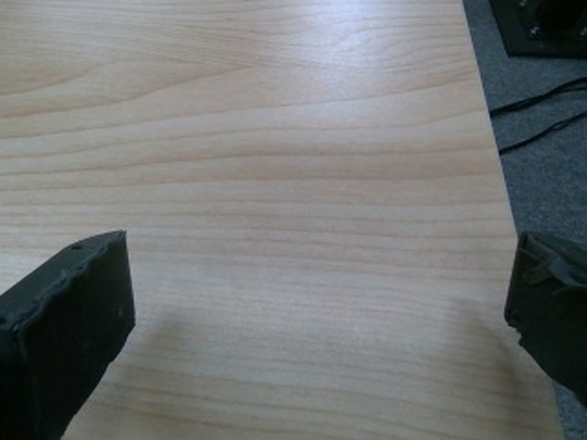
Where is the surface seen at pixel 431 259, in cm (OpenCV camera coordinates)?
(4.0, 1.1, 11.5)

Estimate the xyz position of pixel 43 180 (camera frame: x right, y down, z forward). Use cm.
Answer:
(-8.2, -1.3, 12.8)

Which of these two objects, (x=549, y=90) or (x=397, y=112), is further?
(x=549, y=90)

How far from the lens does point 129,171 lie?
130 millimetres

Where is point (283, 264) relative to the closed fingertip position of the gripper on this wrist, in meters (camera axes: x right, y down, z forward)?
(-0.009, 0.006, 0.001)

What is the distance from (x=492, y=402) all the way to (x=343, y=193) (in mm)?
68

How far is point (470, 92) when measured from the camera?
14.9 cm

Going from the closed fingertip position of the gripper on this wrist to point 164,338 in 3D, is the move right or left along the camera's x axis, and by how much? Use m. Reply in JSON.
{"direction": "left", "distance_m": 0.040}

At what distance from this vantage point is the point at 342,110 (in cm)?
14.4

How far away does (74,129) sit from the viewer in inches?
5.49

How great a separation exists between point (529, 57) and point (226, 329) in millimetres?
1364

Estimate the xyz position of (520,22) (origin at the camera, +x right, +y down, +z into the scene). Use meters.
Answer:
(0.675, -0.588, 1.193)

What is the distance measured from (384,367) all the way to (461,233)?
0.05 m

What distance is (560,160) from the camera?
3.217 ft

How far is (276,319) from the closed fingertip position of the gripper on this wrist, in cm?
2.4

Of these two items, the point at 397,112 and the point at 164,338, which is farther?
the point at 397,112

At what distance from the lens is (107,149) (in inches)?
5.30

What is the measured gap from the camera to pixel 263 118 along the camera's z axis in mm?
142

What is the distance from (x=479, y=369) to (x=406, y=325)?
2.0cm

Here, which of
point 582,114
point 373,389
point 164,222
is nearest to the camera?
point 373,389

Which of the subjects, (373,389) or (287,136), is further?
(287,136)

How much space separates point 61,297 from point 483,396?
0.10 metres

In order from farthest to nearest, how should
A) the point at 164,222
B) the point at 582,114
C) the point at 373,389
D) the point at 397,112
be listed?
the point at 582,114, the point at 397,112, the point at 164,222, the point at 373,389

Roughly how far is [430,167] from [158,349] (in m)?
0.10

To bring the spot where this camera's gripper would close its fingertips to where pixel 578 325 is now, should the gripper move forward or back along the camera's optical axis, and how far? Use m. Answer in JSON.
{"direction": "back", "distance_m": 0.044}

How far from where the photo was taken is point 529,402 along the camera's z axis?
9.6cm

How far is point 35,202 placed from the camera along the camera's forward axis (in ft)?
0.41
